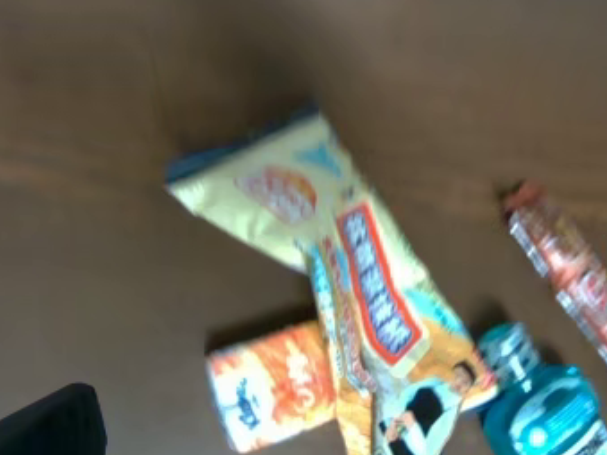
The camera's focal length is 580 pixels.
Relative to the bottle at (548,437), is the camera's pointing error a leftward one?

yes

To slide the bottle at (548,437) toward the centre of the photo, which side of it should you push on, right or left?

right

